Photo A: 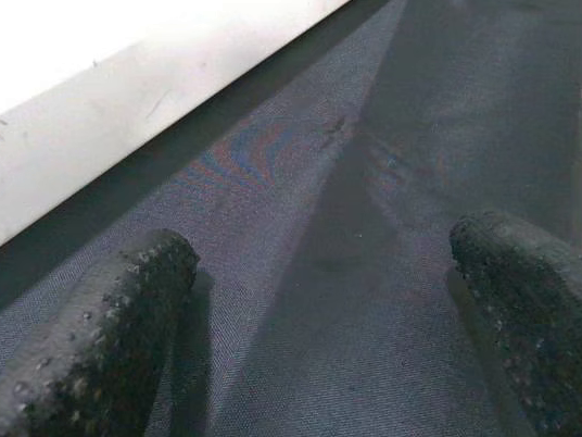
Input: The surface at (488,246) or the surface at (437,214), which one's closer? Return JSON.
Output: {"answer": "surface at (488,246)"}
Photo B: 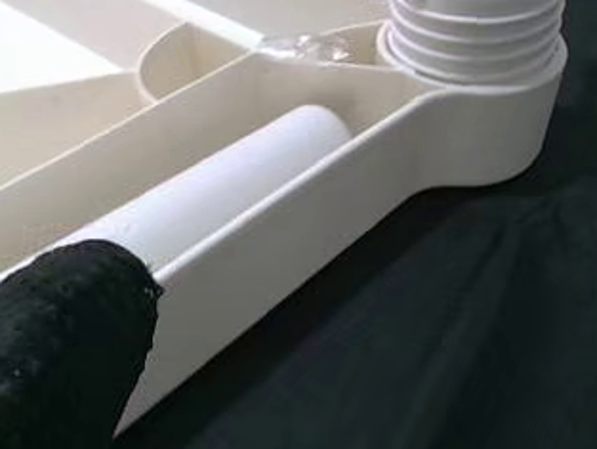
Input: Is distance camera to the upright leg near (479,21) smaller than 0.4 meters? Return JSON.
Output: {"answer": true}
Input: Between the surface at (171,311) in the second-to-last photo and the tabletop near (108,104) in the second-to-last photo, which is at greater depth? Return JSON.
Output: {"answer": "tabletop near (108,104) in the second-to-last photo"}
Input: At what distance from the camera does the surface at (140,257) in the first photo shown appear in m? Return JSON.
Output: {"answer_m": 0.077}
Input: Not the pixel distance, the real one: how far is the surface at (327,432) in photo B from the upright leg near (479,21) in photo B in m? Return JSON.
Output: {"answer_m": 0.118}
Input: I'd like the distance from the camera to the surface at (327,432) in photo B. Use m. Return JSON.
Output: {"answer_m": 0.185}
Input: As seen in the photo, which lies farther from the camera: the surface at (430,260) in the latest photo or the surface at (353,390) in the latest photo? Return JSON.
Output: {"answer": "surface at (430,260) in the latest photo"}
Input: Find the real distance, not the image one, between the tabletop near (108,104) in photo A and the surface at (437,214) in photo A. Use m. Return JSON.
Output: {"answer_m": 0.102}
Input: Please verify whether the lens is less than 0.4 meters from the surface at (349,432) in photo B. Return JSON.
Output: {"answer": true}
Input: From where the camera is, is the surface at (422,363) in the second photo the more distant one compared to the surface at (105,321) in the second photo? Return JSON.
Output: {"answer": true}
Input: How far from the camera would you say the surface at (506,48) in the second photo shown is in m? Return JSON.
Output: {"answer_m": 0.216}
